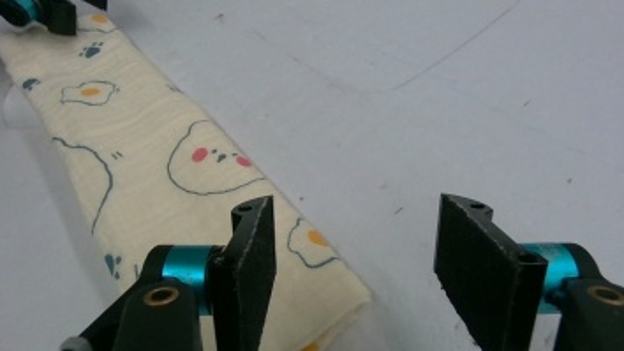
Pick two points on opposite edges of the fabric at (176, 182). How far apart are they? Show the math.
Physical size ≈ 7.4 cm
Endpoints: (99, 243), (230, 141)
Size in the image = √((230 - 99)² + (243 - 141)²) = 166 px
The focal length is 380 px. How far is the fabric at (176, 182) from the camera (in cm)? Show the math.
Distance from the camera = focal length · physical size / size in the image = 380 · 7.4 / 166 = 16.9 cm
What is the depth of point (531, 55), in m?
0.204
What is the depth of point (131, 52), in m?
0.249
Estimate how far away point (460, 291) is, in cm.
8.7
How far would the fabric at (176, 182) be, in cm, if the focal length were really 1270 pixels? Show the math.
Distance from the camera = focal length · physical size / size in the image = 1270 · 7.4 / 166 = 56.6 cm
